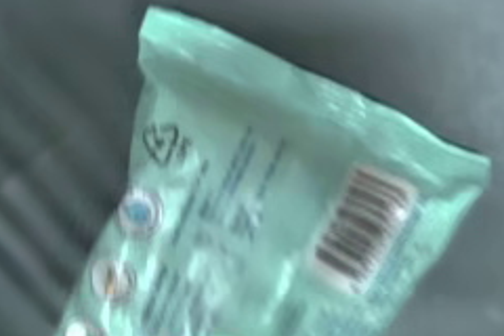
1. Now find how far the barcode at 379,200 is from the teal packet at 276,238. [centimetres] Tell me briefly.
I'd say 2.6 centimeters.
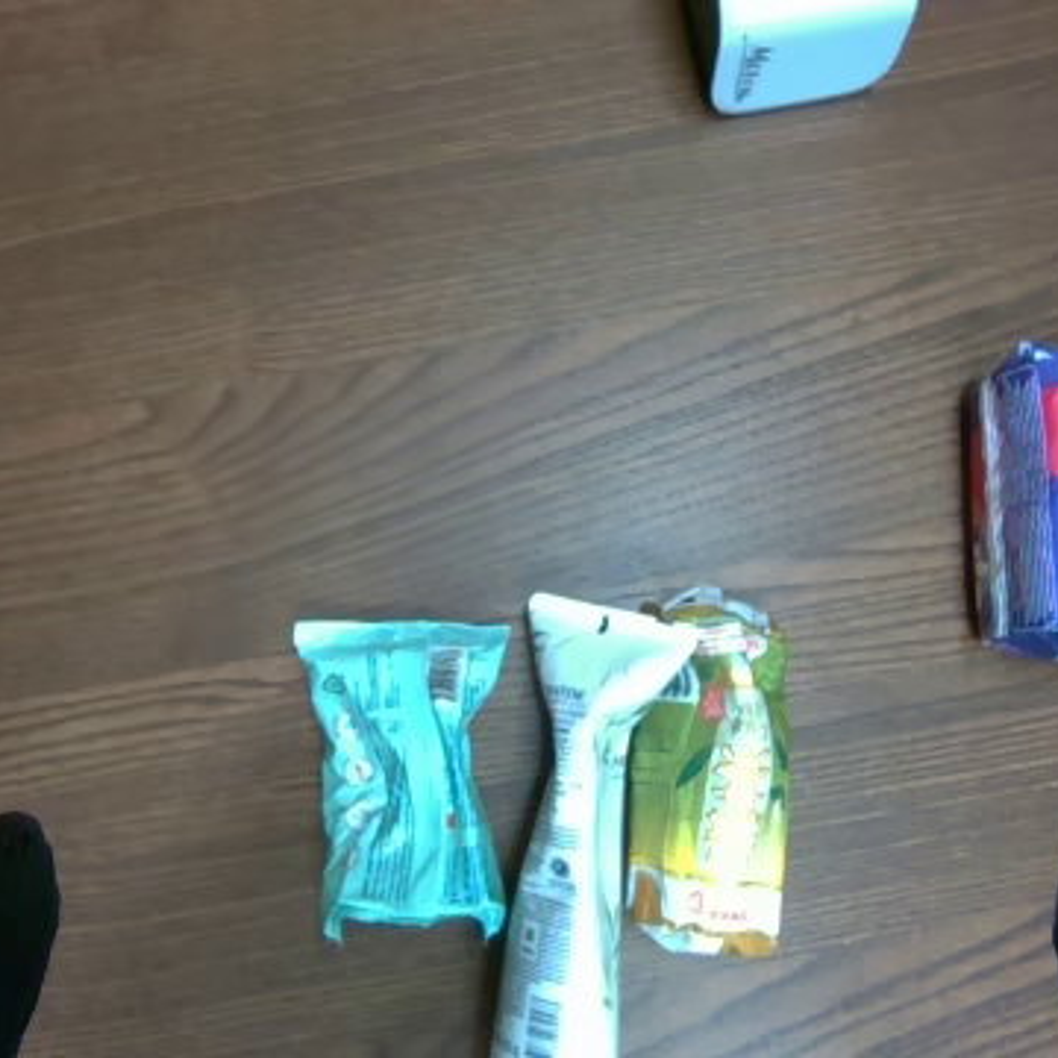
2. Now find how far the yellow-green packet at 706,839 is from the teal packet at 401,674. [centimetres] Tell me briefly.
I'd say 13.3 centimeters.
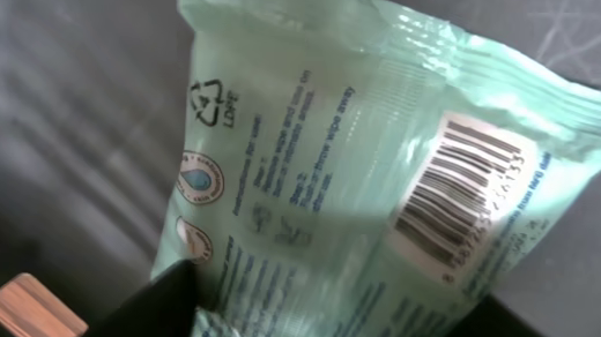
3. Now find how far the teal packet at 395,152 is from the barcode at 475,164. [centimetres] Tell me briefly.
I'd say 1.5 centimeters.
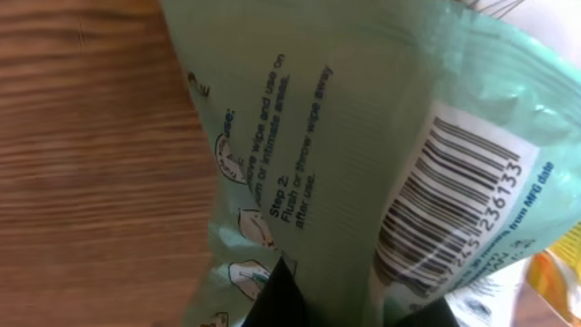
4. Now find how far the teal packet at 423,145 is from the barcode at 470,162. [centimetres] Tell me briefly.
I'd say 0.7 centimeters.
